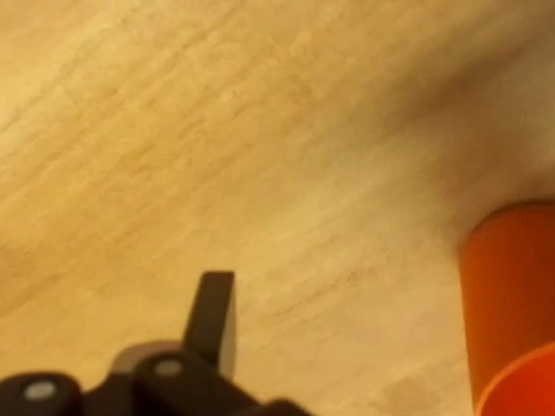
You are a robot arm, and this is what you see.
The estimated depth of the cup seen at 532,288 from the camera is 253 mm.
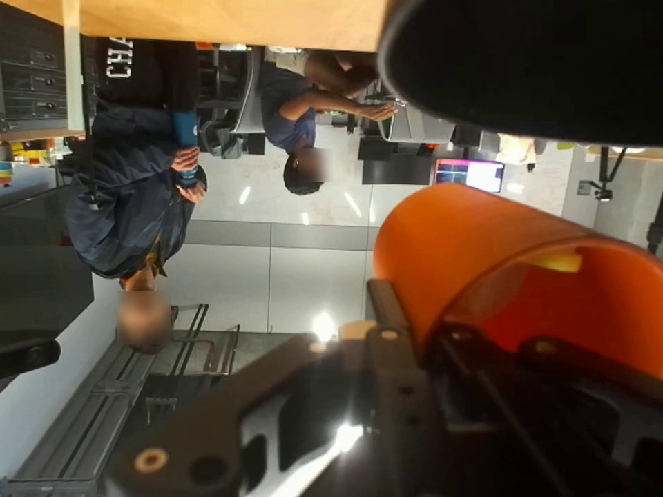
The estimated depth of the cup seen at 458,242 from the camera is 141 mm.
